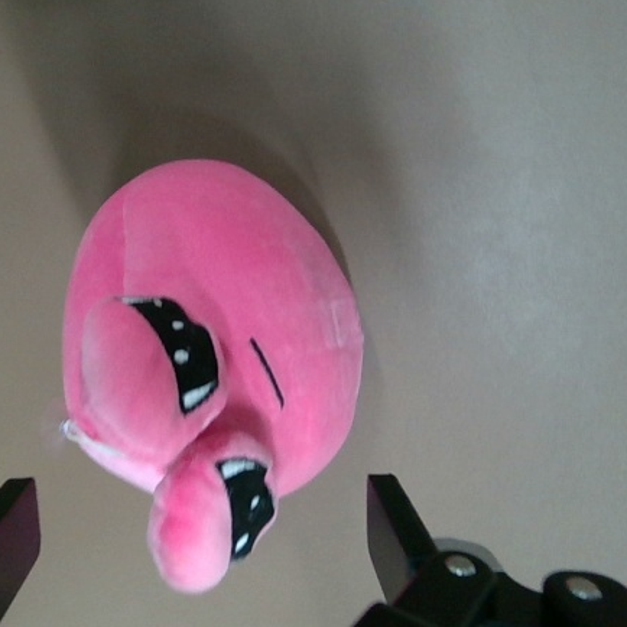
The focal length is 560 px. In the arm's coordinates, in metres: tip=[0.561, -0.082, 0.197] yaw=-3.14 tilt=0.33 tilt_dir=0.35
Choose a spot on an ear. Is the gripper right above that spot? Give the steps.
Ear: pixel (213, 510)
Spot straight below the gripper: (270, 382)
Offset right in the picture ≈ -0.008 m
Offset up in the picture ≈ -0.028 m
Picture right, in the arm's axes = (cos(yaw), sin(yaw)) = (cos(-3.14), sin(-3.14)) = (-1.000, -0.002)
Picture up, in the arm's axes = (-sin(yaw), cos(yaw)) = (0.002, -1.000)
Move = offset right · picture right + offset up · picture up = -0.008 · (-1.000, -0.002) + (-0.028) · (0.002, -1.000) = (0.008, 0.028) m
Goal = tip + move = (0.561, -0.082) + (0.008, 0.028) = (0.569, -0.054) m
Length of the move = √(0.008² + 0.028²) = 0.029 m
Lined up (within 0.02 m)? 0.029 ≥ 0.02, so no
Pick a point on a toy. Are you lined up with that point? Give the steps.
Toy: pixel (213, 331)
Spot straight below the gripper: (270, 382)
Offset right in the picture ≈ -0.019 m
Offset up in the picture ≈ 0.026 m
Picture right, in the arm's axes = (cos(yaw), sin(yaw)) = (cos(-3.14), sin(-3.14)) = (-1.000, -0.002)
Picture up, in the arm's axes = (-sin(yaw), cos(yaw)) = (0.002, -1.000)
Move = offset right · picture right + offset up · picture up = -0.019 · (-1.000, -0.002) + 0.026 · (0.002, -1.000) = (0.019, -0.026) m
Goal = tip + move = (0.561, -0.082) + (0.019, -0.026) = (0.580, -0.108) m
Length of the move = √(0.019² + (-0.026)²) = 0.032 m
Lined up (within 0.02 m)? 0.032 ≥ 0.02, so no
